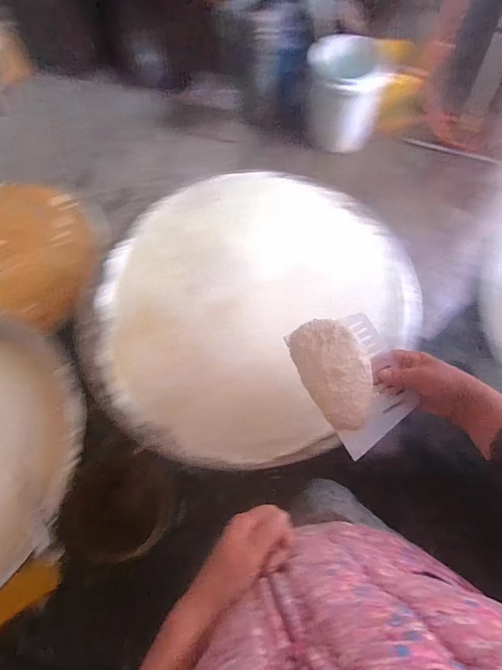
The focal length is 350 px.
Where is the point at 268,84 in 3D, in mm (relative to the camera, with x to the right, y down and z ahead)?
(91, -1271, 1800)

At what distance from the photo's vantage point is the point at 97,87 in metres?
2.038

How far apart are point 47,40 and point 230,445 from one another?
2.430 meters

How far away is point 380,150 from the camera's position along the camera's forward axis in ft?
5.966

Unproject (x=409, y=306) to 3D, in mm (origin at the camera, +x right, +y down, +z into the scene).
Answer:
(302, -55, 674)

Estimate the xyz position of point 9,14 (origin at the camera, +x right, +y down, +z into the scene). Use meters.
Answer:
(-1.213, -1.609, 1.781)

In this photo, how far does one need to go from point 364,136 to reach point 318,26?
51.4 cm

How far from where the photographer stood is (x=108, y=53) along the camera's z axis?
1.900 m

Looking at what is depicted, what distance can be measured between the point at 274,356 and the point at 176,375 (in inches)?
6.67

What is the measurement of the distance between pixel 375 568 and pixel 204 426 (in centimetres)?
34.2

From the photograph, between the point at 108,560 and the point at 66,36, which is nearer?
the point at 108,560

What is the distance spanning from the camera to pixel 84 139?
2.202 metres

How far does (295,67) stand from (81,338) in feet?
5.754

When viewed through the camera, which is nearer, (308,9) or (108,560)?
(108,560)

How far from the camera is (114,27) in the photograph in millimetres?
1819

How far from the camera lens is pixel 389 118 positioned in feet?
5.724

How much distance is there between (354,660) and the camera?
0.629 feet

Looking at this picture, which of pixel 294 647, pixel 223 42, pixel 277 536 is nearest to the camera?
pixel 294 647

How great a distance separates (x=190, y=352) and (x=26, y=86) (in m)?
2.306

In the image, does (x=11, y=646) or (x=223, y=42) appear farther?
(x=223, y=42)

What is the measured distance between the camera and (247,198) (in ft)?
2.533

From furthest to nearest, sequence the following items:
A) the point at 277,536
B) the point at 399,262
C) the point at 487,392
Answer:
1. the point at 399,262
2. the point at 487,392
3. the point at 277,536

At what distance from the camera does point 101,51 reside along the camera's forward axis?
6.234ft
